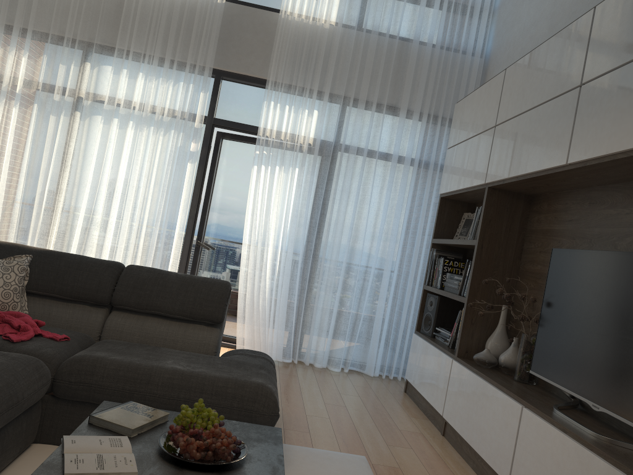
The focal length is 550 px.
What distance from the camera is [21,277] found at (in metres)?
2.98

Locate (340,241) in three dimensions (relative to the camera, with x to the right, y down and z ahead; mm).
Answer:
(212, 36, 4874)

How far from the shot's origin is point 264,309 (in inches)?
182

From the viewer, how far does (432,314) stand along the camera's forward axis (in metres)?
4.41

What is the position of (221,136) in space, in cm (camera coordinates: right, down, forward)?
(-91, -96, 523)

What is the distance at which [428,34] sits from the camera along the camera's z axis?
494cm

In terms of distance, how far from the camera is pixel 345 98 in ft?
16.3

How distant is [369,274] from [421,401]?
123 cm

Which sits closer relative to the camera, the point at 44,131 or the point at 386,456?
the point at 386,456

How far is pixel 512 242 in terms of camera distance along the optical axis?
3.65 meters

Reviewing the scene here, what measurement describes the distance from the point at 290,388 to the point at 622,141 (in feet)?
9.11

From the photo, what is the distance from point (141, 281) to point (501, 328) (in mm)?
2251

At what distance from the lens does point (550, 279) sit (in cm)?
298

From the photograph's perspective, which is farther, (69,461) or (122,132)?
(122,132)

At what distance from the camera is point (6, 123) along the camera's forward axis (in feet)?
15.5

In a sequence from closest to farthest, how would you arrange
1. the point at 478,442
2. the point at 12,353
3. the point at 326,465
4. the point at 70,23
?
1. the point at 12,353
2. the point at 326,465
3. the point at 478,442
4. the point at 70,23

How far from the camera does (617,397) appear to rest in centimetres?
228

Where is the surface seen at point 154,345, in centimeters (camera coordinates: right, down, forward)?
(-90, 60, 305)

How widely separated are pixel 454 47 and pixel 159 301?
143 inches

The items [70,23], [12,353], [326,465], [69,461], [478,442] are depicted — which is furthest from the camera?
[70,23]

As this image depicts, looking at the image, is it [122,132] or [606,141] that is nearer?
[606,141]

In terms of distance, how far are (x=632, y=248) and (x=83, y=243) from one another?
409cm

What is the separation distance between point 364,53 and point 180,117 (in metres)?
1.76
